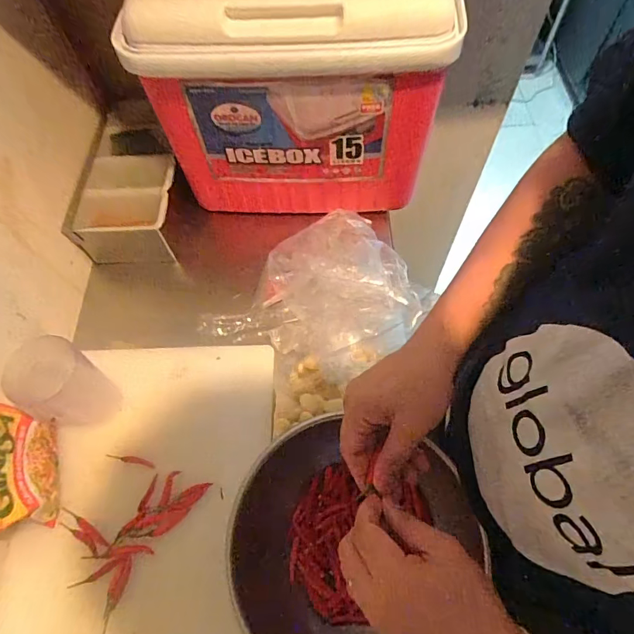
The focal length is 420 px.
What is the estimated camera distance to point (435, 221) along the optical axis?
103.2 centimetres

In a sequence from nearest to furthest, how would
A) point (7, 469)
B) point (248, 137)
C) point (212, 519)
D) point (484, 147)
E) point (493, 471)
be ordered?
point (493, 471) → point (7, 469) → point (212, 519) → point (248, 137) → point (484, 147)

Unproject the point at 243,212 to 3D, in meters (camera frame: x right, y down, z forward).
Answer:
(-0.127, -0.181, 0.718)

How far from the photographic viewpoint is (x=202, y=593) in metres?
0.472

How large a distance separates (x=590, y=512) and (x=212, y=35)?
0.551m

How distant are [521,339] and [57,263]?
0.601 m

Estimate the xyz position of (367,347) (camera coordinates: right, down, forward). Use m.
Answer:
(0.065, 0.039, 0.533)

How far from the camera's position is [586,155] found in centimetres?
31.8

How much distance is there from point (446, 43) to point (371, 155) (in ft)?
0.550

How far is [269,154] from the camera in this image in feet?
1.954

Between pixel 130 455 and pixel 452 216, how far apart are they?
2.900ft

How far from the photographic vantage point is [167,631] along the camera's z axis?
1.454 ft

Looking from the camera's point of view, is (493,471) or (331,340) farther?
(331,340)

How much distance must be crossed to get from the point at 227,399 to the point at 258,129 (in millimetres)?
373

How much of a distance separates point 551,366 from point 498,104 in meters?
0.746

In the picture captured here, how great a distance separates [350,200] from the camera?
682 mm

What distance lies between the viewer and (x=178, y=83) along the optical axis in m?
0.513

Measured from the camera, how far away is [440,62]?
471 mm

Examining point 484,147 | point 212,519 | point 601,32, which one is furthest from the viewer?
point 601,32

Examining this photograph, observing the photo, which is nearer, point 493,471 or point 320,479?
point 493,471

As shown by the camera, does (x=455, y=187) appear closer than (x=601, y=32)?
Yes

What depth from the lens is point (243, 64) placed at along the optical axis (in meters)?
0.477

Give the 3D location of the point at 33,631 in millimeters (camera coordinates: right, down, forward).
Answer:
(-306, 340, 449)
